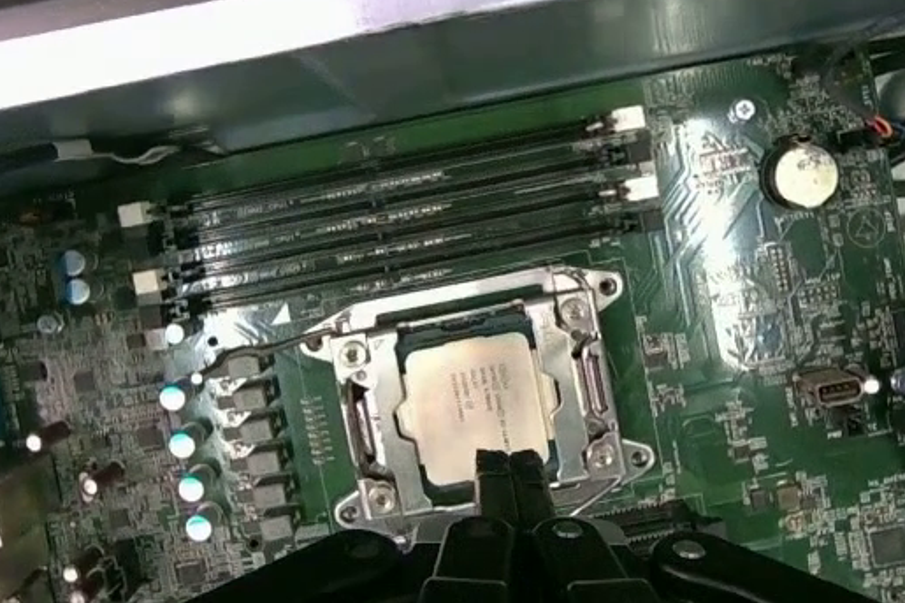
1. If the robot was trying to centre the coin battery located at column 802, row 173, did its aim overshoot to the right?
no
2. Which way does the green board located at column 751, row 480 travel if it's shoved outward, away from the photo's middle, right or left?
right
